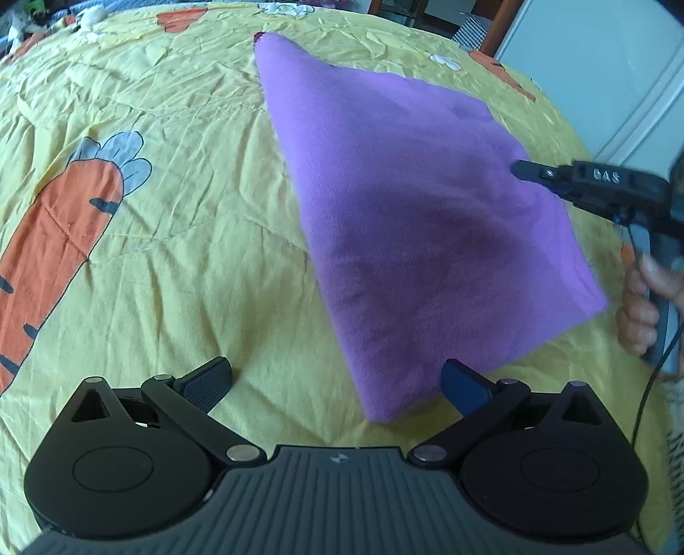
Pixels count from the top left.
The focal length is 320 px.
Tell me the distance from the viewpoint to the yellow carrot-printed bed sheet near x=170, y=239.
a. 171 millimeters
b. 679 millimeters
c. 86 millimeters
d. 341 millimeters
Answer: a
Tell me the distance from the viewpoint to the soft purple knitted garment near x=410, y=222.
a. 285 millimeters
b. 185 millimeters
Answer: b
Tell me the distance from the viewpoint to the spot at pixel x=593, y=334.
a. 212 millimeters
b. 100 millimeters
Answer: a
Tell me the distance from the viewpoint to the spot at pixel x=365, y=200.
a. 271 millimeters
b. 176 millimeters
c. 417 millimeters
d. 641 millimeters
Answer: b
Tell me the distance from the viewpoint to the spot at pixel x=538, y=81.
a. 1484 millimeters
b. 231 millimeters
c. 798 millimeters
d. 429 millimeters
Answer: c
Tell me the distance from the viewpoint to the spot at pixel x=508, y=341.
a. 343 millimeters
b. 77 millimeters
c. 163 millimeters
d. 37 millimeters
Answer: c
